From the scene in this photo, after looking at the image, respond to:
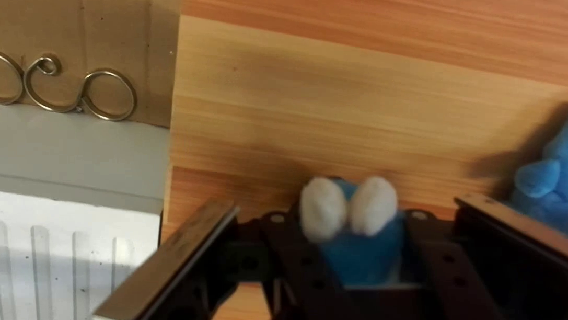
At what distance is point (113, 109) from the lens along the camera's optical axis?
0.821 feet

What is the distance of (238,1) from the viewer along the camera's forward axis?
0.14m

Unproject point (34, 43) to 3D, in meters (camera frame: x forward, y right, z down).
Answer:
(0.226, -0.151, -0.070)

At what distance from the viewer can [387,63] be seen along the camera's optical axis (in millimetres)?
147

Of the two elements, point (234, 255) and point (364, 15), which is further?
point (364, 15)

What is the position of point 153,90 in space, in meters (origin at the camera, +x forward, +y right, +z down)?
(0.244, -0.084, -0.045)

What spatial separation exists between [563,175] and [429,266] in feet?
0.29

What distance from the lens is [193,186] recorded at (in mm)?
164

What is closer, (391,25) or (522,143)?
(391,25)

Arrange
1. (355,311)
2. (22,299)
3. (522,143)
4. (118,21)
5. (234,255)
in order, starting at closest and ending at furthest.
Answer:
(355,311)
(234,255)
(522,143)
(22,299)
(118,21)

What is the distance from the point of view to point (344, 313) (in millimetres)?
76

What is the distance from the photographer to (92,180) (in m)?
0.18

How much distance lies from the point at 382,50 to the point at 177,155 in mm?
90

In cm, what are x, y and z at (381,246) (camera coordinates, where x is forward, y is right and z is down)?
(12.4, 3.1, 2.8)

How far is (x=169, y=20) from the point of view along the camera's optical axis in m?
0.22

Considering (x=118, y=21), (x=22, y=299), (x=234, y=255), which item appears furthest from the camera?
(x=118, y=21)

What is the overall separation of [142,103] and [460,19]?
0.19m

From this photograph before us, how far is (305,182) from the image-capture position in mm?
166

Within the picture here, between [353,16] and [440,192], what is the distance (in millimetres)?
86

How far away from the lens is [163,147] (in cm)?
23.5

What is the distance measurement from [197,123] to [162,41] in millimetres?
102

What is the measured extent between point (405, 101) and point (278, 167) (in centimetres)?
5.7

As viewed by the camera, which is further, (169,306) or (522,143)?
(522,143)
